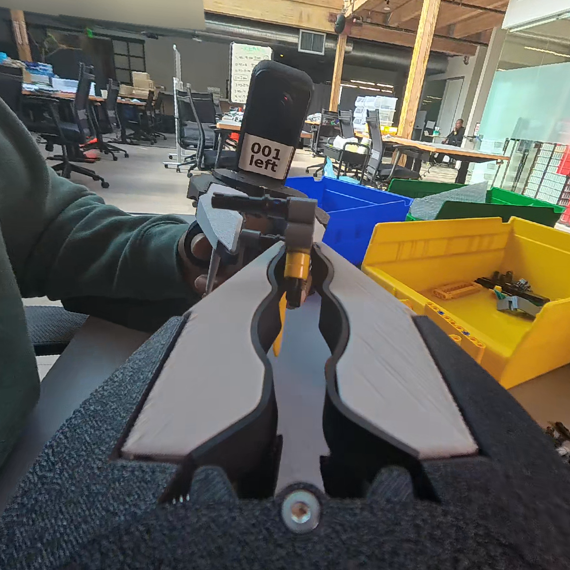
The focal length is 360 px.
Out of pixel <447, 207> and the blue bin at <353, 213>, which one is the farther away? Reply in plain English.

Pixel <447, 207> lies farther out.

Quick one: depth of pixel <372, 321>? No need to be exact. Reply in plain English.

9 centimetres.

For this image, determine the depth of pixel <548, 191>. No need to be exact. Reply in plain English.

Looks like 460 centimetres.

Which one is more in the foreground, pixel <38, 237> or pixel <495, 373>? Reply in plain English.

Closer: pixel <495, 373>

